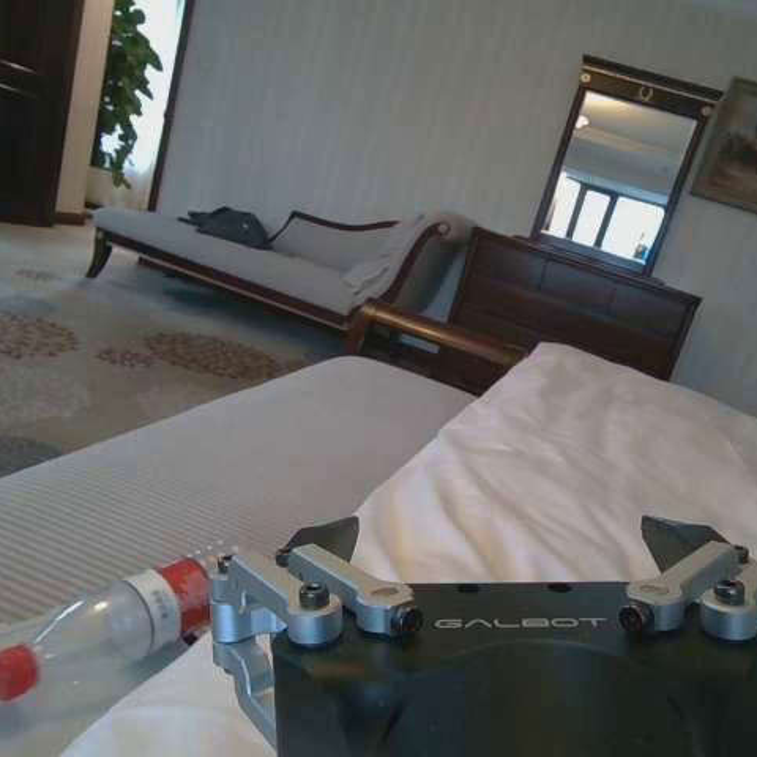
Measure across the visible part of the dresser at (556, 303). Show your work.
Actual span ≈ 110.5 cm
Edge pixels: (463, 276), (683, 341)
Span in pixels = √((683 − 463)² + (341 − 276)²) = 229 px
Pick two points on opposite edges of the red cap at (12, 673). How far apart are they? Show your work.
Actual span ≈ 3.1 cm
Edge pixels: (1, 650), (22, 692)
Span in pixels = √((22 − 1)² + (692 − 650)²) = 47 px
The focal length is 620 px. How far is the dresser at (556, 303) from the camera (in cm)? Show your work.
Depth = focal length × actual span ÷ span in pixels = 620 × 110.5 ÷ 229 = 299.2 cm
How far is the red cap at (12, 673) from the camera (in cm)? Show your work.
Depth = focal length × actual span ÷ span in pixels = 620 × 3.1 ÷ 47 = 40.9 cm
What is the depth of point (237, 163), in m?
3.623
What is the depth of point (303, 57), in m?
3.447
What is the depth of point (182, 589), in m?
0.495
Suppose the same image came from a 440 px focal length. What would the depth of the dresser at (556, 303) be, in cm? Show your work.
Depth = focal length × actual span ÷ span in pixels = 440 × 110.5 ÷ 229 = 212.3 cm
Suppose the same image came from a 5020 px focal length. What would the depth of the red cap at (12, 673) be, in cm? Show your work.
Depth = focal length × actual span ÷ span in pixels = 5020 × 3.1 ÷ 47 = 331.1 cm
